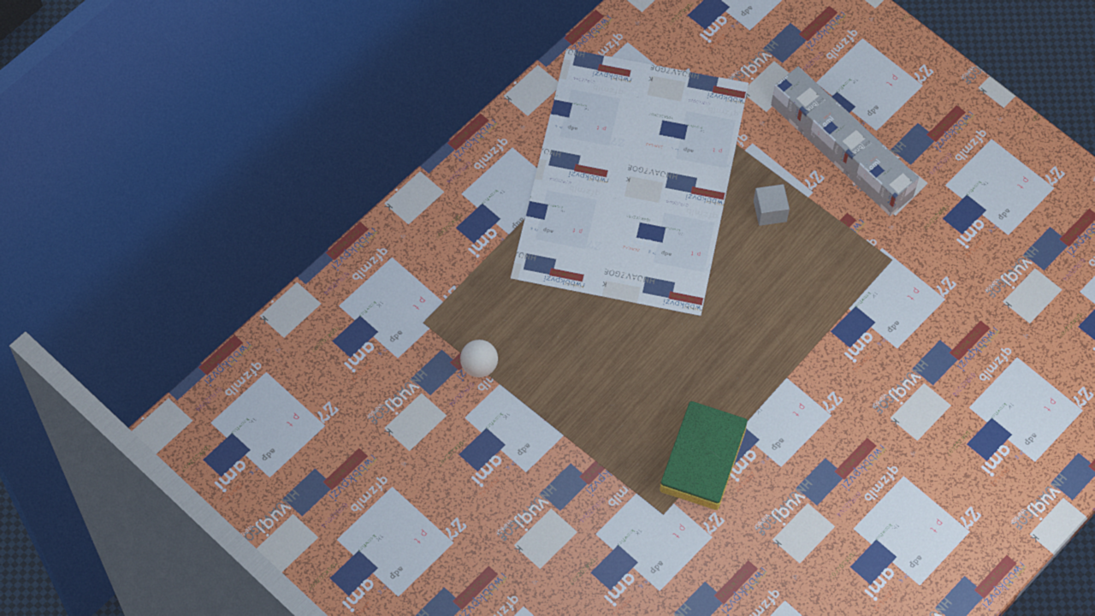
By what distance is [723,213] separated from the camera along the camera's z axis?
9.167 ft

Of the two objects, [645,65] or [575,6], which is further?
[575,6]

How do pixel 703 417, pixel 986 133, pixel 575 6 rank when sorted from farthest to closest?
pixel 575 6 → pixel 986 133 → pixel 703 417

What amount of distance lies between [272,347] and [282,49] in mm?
340

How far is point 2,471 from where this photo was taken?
2.981 m

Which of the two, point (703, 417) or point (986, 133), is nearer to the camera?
point (703, 417)

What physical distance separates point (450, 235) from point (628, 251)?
0.195 meters

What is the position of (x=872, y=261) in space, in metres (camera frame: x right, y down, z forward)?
(0.354, -0.051, 2.771)

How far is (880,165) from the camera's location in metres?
2.772

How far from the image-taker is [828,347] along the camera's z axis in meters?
2.727

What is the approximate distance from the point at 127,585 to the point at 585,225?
66.4cm

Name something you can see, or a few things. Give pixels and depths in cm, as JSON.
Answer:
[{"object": "block", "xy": [771, 204], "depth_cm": 276.4}]

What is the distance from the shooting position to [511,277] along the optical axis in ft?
9.044

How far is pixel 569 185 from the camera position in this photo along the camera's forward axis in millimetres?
2806

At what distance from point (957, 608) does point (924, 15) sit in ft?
5.077

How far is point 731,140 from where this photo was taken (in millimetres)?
2833

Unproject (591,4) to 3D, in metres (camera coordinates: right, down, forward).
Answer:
(0.059, -0.409, 3.429)

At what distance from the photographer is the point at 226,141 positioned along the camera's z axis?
2851 millimetres
